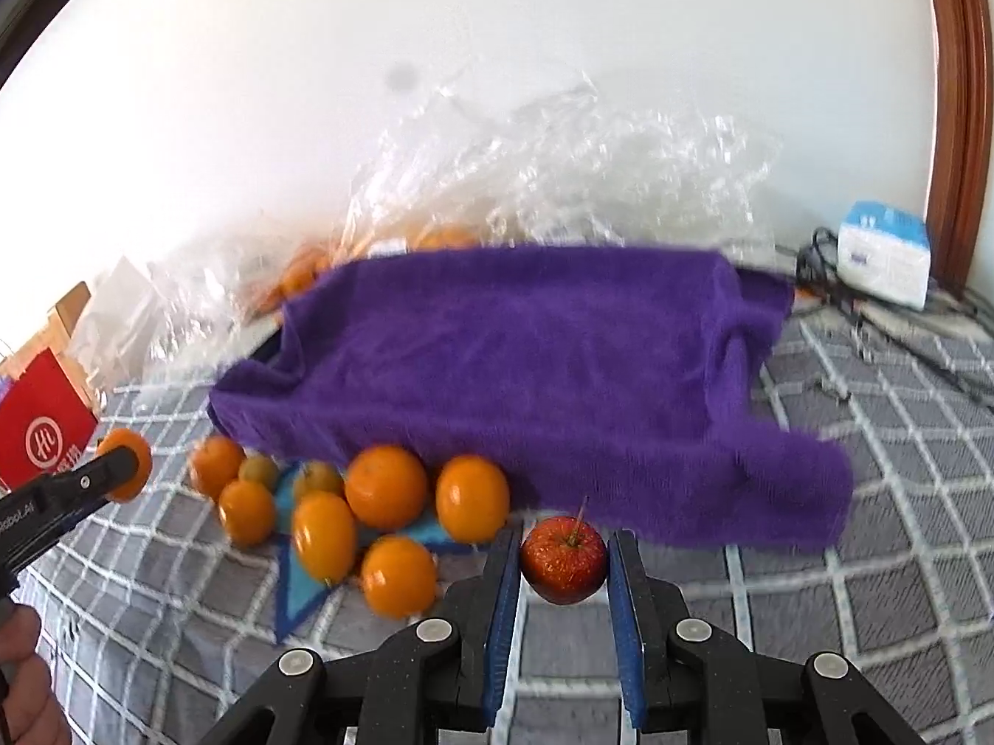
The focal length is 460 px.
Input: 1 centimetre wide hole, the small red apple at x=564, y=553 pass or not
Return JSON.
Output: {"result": false}
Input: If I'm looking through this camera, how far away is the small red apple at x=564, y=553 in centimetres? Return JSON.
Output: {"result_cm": 11}
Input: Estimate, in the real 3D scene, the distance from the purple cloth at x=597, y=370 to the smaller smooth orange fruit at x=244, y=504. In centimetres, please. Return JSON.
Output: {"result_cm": 21}
